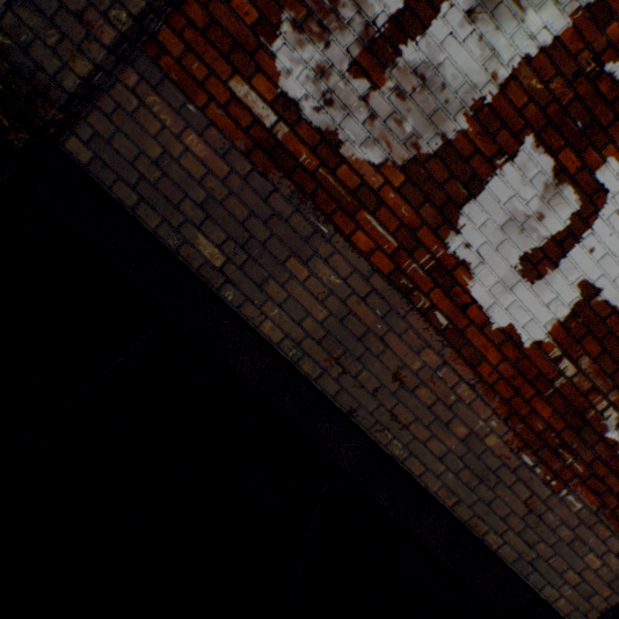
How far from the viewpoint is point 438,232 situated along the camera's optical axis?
204 centimetres

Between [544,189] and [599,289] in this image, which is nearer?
[544,189]

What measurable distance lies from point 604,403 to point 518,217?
132 centimetres

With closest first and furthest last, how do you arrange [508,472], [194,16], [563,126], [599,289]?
[194,16] → [563,126] → [599,289] → [508,472]

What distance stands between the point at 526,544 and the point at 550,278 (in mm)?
1809

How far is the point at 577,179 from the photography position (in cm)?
197

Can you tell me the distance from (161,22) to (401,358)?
2195 mm

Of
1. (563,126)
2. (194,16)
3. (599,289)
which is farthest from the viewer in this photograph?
(599,289)

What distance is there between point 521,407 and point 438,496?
783 millimetres

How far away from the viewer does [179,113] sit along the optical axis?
1.88 m

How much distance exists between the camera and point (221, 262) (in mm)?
2080

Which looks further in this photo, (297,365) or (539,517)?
(539,517)

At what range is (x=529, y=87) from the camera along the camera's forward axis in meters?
1.85

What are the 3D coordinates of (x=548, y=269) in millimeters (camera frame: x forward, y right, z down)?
(2093, 1375, -238)

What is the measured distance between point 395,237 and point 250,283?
0.86m

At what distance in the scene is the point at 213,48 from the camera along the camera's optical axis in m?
1.80

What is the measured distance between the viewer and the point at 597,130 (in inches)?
74.9

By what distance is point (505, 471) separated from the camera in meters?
2.42

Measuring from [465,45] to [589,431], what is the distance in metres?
2.39

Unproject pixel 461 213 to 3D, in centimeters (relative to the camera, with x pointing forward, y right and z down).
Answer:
(201, 85, -54)

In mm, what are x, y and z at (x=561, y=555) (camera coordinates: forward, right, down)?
(2590, 1710, 1657)

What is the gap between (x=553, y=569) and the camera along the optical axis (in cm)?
262

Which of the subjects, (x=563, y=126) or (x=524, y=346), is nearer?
(x=563, y=126)
